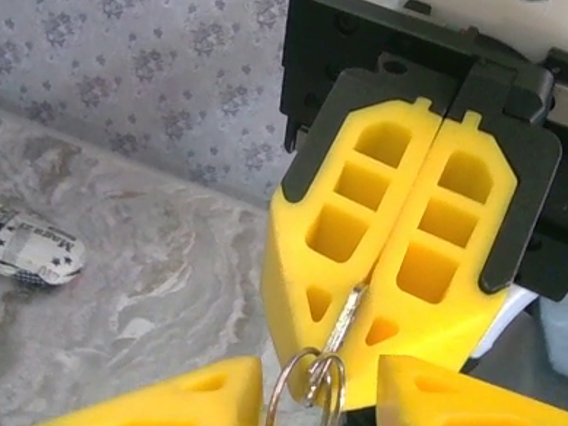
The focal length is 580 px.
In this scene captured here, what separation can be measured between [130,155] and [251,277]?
0.911 ft

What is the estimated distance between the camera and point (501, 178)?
11.8 centimetres

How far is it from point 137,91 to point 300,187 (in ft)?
2.204

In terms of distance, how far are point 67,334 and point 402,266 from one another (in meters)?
0.465

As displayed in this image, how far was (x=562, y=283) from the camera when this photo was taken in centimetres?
16.5

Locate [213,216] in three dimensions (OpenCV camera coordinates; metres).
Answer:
(-0.085, 0.004, 0.707)

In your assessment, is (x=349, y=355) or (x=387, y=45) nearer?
(x=349, y=355)

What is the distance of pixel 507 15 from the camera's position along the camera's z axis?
0.141m

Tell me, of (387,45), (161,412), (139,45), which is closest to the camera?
(161,412)

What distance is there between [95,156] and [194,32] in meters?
0.194

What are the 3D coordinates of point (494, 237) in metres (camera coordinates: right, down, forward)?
(0.042, 0.005, 0.113)

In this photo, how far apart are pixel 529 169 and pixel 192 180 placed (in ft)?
2.380

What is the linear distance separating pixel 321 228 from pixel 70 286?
485mm

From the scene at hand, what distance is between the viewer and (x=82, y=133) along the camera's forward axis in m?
0.791

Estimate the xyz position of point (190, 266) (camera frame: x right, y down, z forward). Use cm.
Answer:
(-10.1, 5.7, 63.2)

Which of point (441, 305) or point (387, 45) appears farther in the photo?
point (387, 45)

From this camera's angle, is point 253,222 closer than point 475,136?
No

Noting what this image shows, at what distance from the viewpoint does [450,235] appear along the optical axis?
0.394 ft

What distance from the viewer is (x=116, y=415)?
74mm

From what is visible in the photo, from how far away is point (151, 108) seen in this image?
75.9 centimetres

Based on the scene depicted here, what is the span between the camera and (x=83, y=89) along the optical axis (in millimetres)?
751

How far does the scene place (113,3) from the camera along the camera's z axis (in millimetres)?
679

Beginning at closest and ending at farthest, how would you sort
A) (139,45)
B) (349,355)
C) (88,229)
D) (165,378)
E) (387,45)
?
(349,355)
(387,45)
(165,378)
(88,229)
(139,45)
